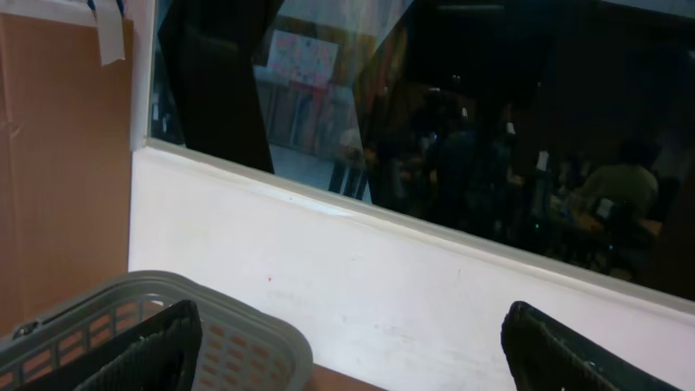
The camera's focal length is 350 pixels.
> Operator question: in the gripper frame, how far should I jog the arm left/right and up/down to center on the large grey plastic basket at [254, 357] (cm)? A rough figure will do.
Move 13 centimetres left and 33 centimetres down.
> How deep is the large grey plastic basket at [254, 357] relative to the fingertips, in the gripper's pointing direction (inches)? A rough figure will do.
10 inches.
